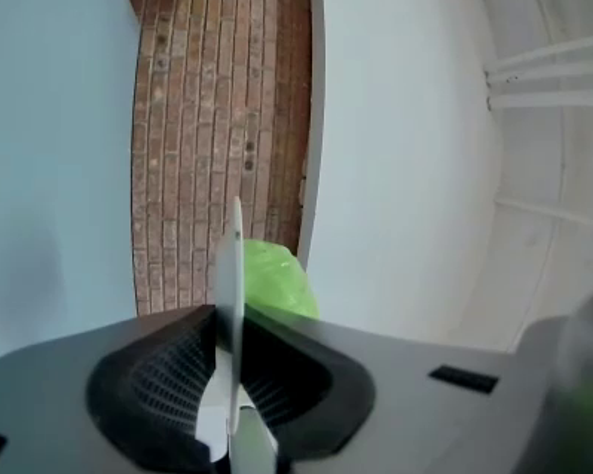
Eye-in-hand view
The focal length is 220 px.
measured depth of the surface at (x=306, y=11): 67.7 centimetres
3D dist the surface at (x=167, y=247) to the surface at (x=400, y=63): 122.3 centimetres
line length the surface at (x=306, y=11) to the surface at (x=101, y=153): 96.9 centimetres
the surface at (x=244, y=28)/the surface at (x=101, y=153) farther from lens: the surface at (x=244, y=28)
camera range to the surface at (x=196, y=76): 59.2 centimetres
